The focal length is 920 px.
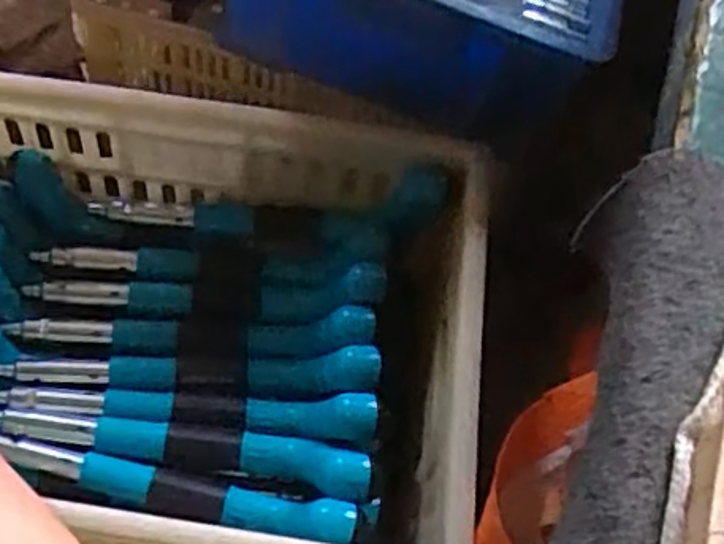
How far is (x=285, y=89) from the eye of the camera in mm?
807

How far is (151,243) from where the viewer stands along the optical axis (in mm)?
832

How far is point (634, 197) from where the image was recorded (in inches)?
16.72

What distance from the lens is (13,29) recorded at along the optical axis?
87.1 cm

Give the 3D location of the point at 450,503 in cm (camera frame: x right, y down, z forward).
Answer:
(5.9, 15.7, 63.0)

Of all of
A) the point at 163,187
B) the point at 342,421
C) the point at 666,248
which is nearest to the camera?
the point at 666,248

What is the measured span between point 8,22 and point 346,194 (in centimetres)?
37.9

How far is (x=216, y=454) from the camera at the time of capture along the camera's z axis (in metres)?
0.732

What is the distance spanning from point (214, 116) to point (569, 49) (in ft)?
0.904

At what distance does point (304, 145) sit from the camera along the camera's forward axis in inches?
30.37

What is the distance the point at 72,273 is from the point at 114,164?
108mm

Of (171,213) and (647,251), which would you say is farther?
(171,213)

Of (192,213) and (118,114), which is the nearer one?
(118,114)

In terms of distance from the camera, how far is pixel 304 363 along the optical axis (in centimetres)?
77.8

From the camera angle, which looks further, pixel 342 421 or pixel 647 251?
pixel 342 421

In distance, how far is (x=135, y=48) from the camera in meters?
0.886

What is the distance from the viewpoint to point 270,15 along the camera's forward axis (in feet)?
2.421

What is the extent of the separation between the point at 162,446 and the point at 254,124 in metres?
0.274

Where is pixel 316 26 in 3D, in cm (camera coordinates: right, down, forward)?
(-3.8, -19.3, 73.0)

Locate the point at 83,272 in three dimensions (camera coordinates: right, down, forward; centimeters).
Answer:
(-25.6, 0.0, 81.8)

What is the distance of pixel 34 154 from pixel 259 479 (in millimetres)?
358

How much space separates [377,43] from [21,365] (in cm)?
40.0

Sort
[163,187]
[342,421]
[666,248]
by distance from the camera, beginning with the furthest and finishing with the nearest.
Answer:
1. [163,187]
2. [342,421]
3. [666,248]
